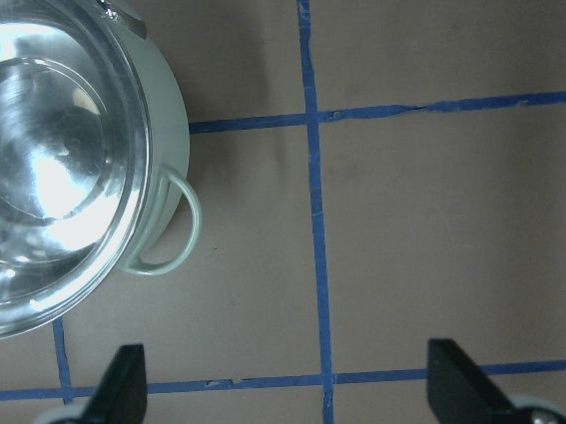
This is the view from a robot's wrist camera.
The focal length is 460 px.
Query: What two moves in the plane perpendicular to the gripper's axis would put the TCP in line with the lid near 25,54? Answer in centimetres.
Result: 17.9 centimetres left; 13.8 centimetres up
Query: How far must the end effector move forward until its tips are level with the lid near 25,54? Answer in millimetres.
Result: 197 millimetres
